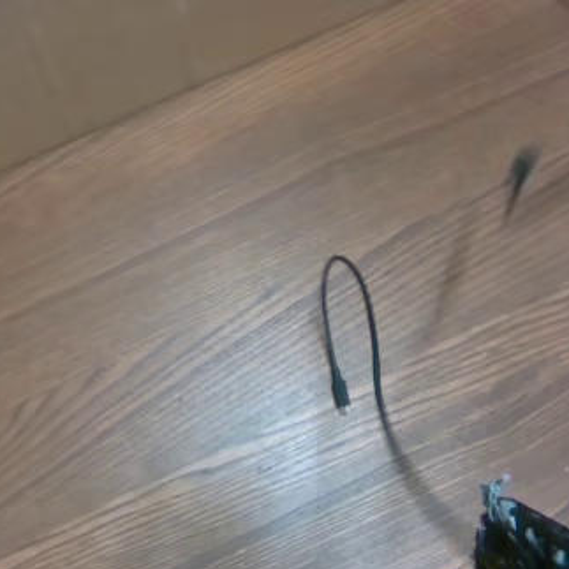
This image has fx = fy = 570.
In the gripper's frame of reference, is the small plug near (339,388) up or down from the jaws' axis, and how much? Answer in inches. Down 8.5 in
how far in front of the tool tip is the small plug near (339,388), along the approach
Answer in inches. Approximately 14.7 in
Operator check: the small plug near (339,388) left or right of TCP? Right
